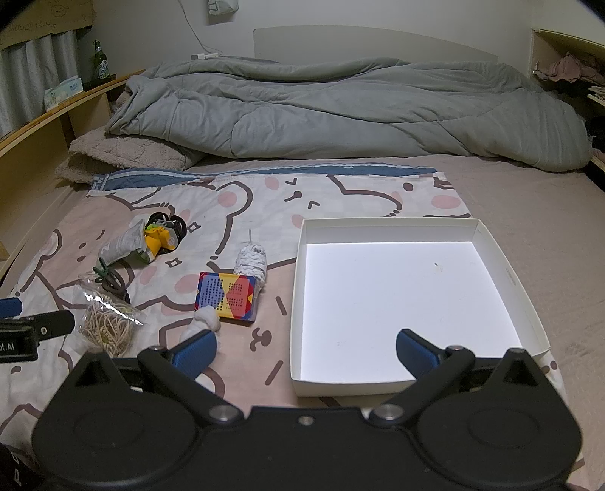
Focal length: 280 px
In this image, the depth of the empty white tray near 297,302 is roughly 13.6in.
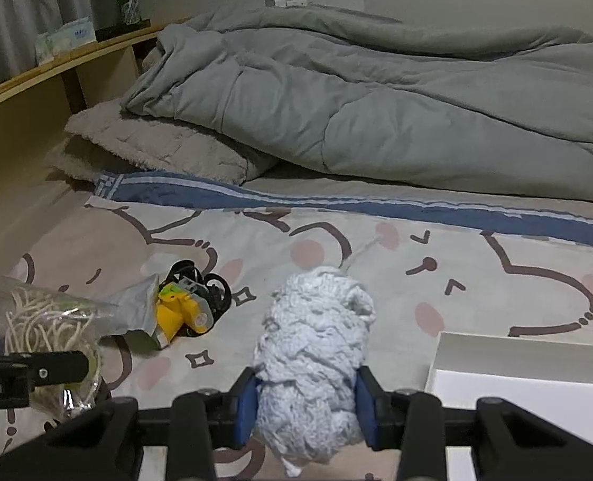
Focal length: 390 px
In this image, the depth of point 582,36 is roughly 28.2in.
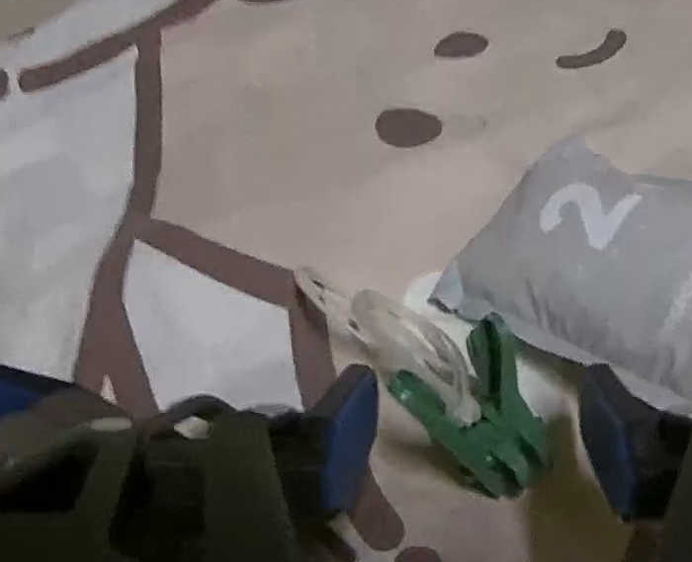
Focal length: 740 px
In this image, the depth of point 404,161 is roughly 9.7in.
